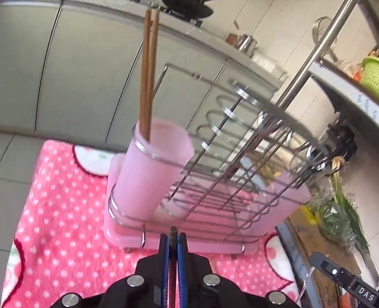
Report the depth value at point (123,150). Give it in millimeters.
1158

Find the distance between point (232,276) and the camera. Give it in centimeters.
30.5

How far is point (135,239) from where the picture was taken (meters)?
0.244

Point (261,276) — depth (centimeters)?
33.1

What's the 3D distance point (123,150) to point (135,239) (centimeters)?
97.1

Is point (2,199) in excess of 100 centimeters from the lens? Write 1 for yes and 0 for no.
0

